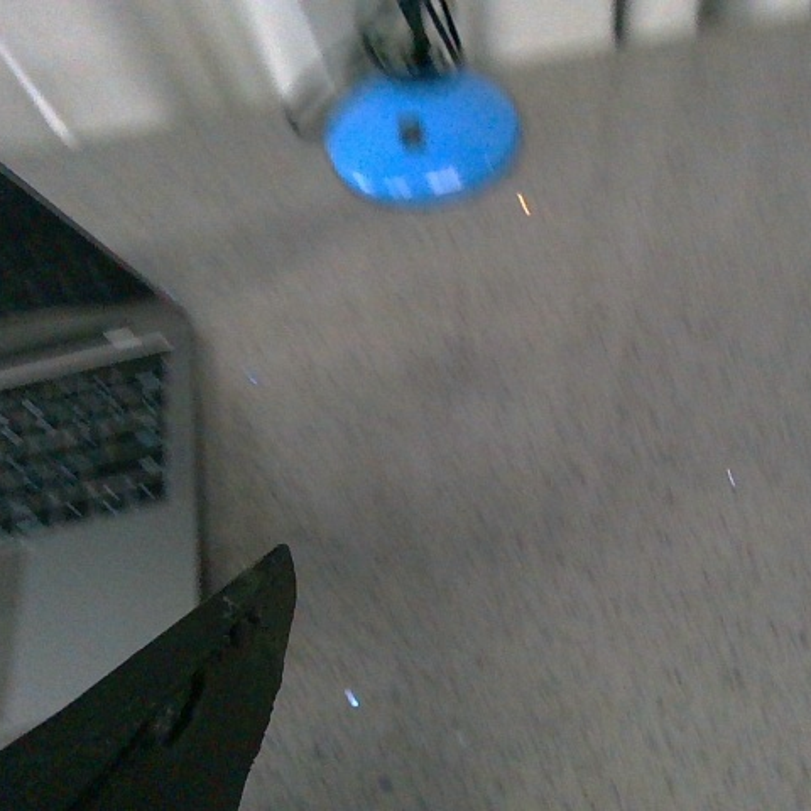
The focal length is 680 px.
A ruler laid along the blue disc would read about 13 centimetres.
Measured from the camera, the blue disc is 44 centimetres away.
Looking through the camera, the laptop is about 37 centimetres away.
